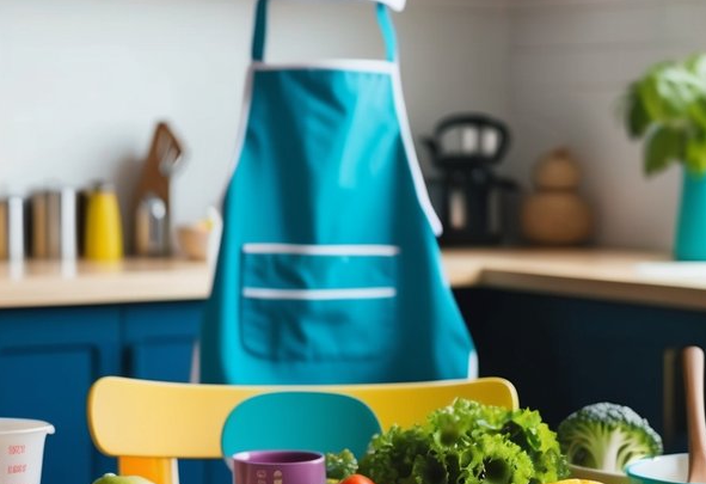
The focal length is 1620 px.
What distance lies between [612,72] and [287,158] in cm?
157

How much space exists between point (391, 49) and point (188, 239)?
1131 mm

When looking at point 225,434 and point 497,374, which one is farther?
point 497,374

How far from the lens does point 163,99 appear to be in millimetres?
4010

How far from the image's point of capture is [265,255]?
2.74m

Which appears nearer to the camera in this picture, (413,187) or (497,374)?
(413,187)

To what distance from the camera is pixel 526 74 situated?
4.43m

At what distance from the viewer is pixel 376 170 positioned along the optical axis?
9.14 feet

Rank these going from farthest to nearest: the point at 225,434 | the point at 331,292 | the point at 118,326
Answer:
the point at 118,326, the point at 331,292, the point at 225,434

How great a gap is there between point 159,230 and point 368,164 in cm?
120

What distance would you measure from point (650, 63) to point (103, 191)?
53.6 inches

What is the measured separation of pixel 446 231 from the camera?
13.4ft

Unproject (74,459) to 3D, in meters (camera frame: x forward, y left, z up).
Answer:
(3.21, 0.55, -0.43)

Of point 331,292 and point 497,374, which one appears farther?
point 497,374

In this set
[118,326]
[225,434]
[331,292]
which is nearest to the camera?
[225,434]

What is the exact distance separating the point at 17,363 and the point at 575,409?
113 centimetres

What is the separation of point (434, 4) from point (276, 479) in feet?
9.95

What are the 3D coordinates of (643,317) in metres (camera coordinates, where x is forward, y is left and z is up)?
(3.13, -0.56, -0.15)

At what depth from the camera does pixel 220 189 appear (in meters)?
4.08

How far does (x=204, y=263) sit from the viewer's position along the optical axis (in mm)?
3573

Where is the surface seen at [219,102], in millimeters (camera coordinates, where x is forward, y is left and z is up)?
(4072, 335, 350)

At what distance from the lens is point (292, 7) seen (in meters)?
4.19

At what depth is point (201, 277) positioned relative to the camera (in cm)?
330
